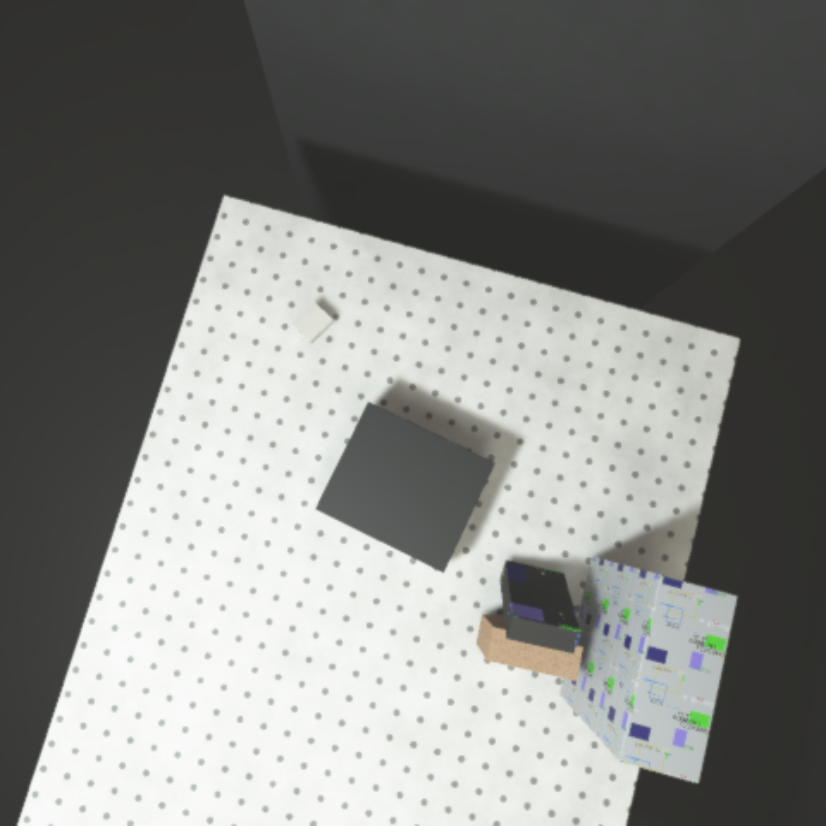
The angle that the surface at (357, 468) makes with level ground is 0 deg.
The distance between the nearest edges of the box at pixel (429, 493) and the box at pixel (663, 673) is 16.7 centimeters.
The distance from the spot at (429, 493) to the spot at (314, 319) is 27.1 centimeters.
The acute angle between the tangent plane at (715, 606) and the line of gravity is 90 deg.
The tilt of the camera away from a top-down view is 7 deg.
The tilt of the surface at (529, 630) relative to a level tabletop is 24 deg.
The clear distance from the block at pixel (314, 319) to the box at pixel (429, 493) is 11.3 centimeters.
